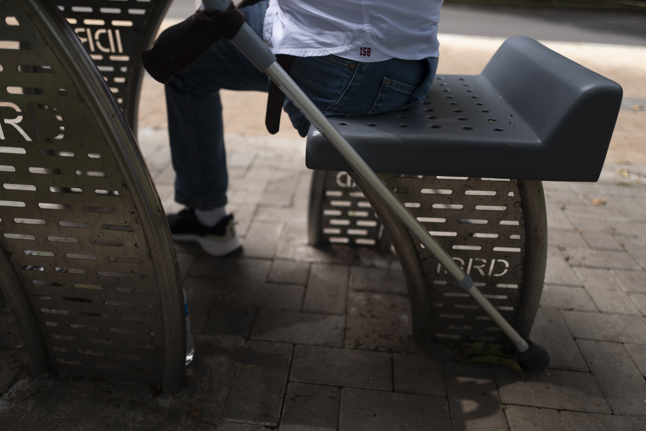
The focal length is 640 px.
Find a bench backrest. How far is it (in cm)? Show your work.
Pixel: (556, 98)
Opposite edges: (498, 50), (609, 141)
Apparent size = √((609 - 498)² + (141 - 50)²) = 144 px
Real size ≈ 22.4 cm
Depth = focal length × real size / apparent size = 640 × 22.4 / 144 = 99.6 cm
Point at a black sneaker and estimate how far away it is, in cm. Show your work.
Pixel: (204, 234)
Opposite edges: (166, 218), (241, 244)
Apparent size = √((241 - 166)² + (244 - 218)²) = 79 px
Real size ≈ 19.7 cm
Depth = focal length × real size / apparent size = 640 × 19.7 / 79 = 159.6 cm
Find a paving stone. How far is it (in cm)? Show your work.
Pixel: (552, 389)
Opposite edges: (496, 382), (604, 400)
Apparent size = √((604 - 496)² + (400 - 382)²) = 109 px
Real size ≈ 20.5 cm
Depth = focal length × real size / apparent size = 640 × 20.5 / 109 = 120.4 cm
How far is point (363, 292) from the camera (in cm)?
146.5
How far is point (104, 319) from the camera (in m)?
1.11
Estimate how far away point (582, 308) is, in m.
1.42
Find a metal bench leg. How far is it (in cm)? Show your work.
Pixel: (440, 289)
Opposite edges: (353, 176), (541, 289)
Apparent size = √((541 - 353)² + (289 - 176)²) = 219 px
Real size ≈ 41.7 cm
Depth = focal length × real size / apparent size = 640 × 41.7 / 219 = 121.9 cm
